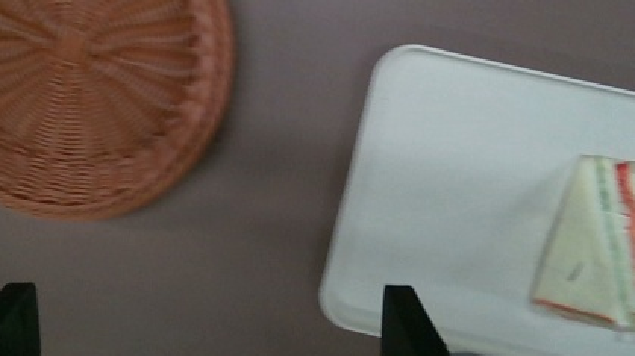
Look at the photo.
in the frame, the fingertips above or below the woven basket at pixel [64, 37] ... below
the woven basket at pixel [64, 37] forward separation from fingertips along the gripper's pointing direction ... 37 cm
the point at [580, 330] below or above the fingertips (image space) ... below
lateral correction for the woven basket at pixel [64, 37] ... 16 cm left
